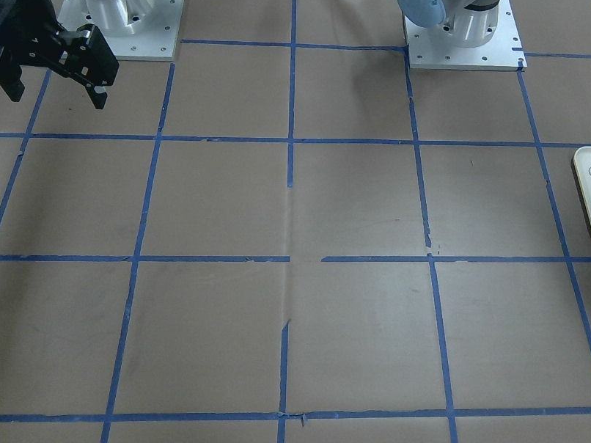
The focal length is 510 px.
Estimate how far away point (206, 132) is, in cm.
97.2
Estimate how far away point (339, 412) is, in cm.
74.0
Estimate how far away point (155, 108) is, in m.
0.995
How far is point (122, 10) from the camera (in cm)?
103.2
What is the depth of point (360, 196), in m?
0.912
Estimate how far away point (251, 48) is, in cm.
108.8
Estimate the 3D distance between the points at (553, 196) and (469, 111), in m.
0.231
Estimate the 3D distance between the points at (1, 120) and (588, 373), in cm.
110.8
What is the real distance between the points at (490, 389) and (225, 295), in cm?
43.1
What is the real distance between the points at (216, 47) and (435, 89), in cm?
46.8
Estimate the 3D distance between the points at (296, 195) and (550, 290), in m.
0.457
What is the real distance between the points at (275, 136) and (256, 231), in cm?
20.4
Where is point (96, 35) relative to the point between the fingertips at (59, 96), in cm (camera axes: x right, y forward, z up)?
7.4, -7.4, 4.6
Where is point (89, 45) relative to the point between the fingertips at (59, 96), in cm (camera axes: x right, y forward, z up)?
7.3, -8.6, 3.3
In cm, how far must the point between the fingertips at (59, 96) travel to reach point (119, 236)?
35.4
